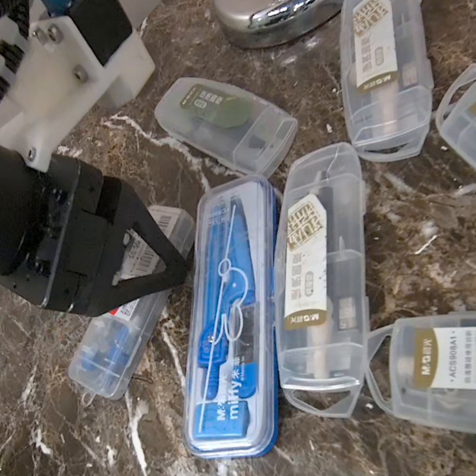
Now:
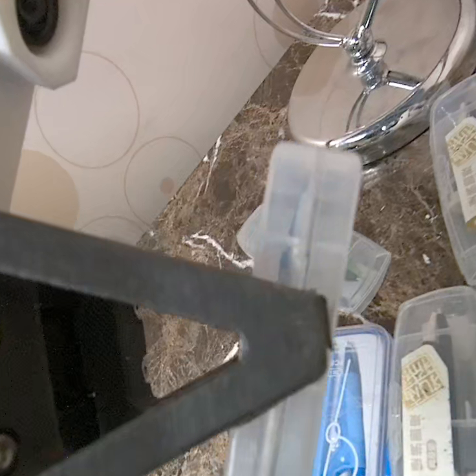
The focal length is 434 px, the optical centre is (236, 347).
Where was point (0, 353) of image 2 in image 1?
moved
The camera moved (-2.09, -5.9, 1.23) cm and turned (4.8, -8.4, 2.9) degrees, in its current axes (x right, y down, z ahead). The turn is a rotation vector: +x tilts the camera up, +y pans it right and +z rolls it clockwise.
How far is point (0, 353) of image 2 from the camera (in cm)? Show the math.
Match in image 1: it moved, so can't triangulate
Depth by eye: about 8.0 cm
